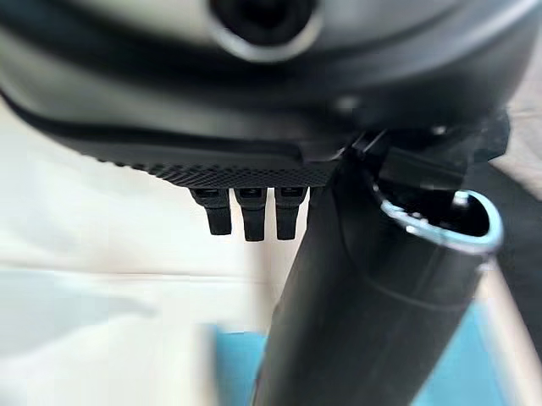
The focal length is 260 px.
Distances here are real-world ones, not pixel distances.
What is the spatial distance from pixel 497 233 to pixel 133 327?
0.316 meters

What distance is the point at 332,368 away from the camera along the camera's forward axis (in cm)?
7.7

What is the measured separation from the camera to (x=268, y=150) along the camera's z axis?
0.063 metres

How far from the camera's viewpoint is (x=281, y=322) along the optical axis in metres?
0.090

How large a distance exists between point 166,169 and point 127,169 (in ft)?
0.900

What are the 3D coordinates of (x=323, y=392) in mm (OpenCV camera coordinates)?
(12, 56, 79)

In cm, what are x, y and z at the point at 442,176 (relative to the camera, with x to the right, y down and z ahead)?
(3.8, -0.9, 6.1)

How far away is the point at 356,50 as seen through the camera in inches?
1.86

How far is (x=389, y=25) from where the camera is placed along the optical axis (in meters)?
0.045

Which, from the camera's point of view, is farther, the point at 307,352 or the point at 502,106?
the point at 307,352

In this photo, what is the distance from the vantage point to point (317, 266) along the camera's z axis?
0.077 meters

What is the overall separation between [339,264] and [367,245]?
0.011m

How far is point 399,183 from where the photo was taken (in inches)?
2.42

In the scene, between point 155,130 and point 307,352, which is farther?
point 307,352

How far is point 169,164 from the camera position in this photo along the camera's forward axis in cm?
6.8

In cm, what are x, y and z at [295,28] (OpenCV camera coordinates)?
(0.2, -3.3, 4.6)

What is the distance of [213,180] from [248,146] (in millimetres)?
31

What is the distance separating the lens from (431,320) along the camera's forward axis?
6.8 centimetres

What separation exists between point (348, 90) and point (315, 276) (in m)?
0.051

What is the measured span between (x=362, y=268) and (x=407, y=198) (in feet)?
0.067
